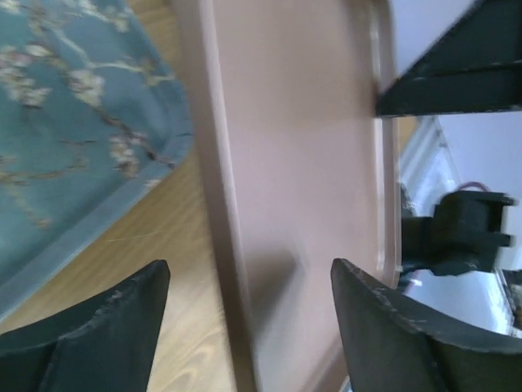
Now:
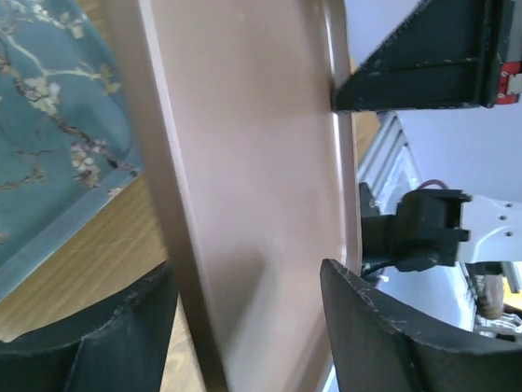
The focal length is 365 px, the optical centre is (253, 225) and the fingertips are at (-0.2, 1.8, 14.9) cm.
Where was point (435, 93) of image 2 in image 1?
[482, 97]
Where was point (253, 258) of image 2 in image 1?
[285, 257]
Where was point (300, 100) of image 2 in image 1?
[343, 105]
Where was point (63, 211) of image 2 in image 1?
[103, 200]
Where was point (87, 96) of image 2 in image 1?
[128, 89]
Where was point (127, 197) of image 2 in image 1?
[164, 189]
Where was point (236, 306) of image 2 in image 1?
[265, 302]
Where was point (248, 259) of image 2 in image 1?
[280, 258]
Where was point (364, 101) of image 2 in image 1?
[407, 105]
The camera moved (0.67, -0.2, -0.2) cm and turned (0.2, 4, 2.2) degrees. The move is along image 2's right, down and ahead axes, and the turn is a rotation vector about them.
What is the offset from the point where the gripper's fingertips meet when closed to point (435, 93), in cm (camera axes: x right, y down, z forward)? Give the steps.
Same point in image 1: (482, 97)
Lens distortion: small
Without the rotation = (482, 97) rotated by (-0.2, -4, -2.2) degrees = (443, 96)
Parallax in x = 443 - 435 = 8 px, too small to triangulate
Depth ≈ 20.4 cm
Right of the camera = (x - centre x) * depth / focal length = (435 - 253) * 20.4 / 365 = 10.2 cm
Down from the camera = (y - centre y) * depth / focal length = (93 - 225) * 20.4 / 365 = -7.4 cm
From the fingertips = (right, down, depth) - fingertips = (10.2, -7.4, 20.4) - (-0.2, 1.8, 14.9) = (10.4, -9.2, 5.5) cm
Between the fingers? no
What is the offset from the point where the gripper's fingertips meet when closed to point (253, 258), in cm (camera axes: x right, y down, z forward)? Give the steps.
Same point in image 1: (285, 257)
Lens distortion: small
Without the rotation = (285, 257) rotated by (-0.2, -4, -2.2) degrees = (261, 257)
Parallax in x = 261 - 253 = 8 px, too small to triangulate
Depth ≈ 14.1 cm
Right of the camera = (x - centre x) * depth / focal length = (253 - 253) * 14.1 / 365 = 0.0 cm
Down from the camera = (y - centre y) * depth / focal length = (258 - 225) * 14.1 / 365 = 1.3 cm
From the fingertips = (right, down, depth) - fingertips = (0.0, 1.3, 14.1) - (-0.2, 1.8, 14.9) = (0.2, -0.5, -0.8) cm
Between the fingers? yes
